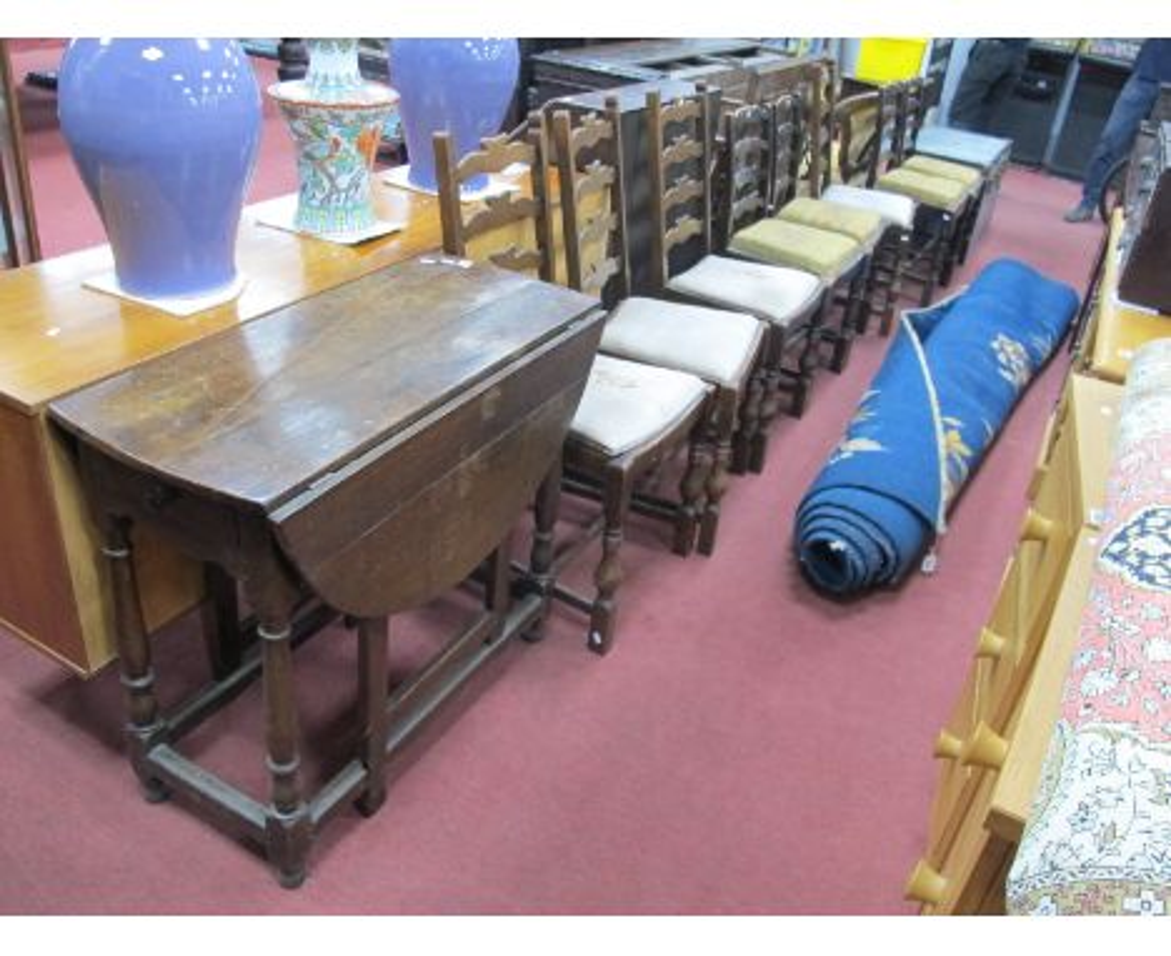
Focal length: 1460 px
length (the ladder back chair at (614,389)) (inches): 37.1
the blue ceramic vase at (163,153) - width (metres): 0.265
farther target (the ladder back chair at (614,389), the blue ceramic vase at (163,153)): ladder back chair
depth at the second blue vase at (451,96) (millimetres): 2736
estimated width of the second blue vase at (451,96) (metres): 0.298
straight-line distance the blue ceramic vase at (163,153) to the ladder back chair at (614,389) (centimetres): 92.6
